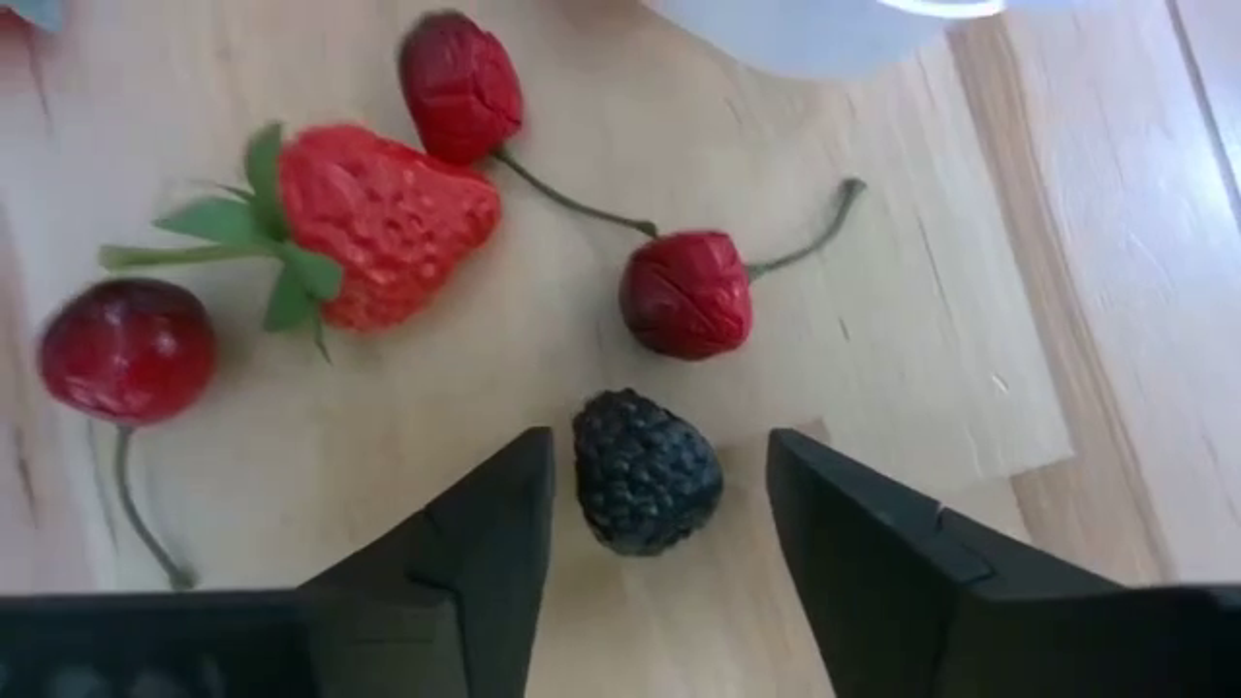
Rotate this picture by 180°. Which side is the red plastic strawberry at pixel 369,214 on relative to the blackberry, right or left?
right
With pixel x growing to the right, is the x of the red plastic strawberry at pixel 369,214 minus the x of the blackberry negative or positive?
negative
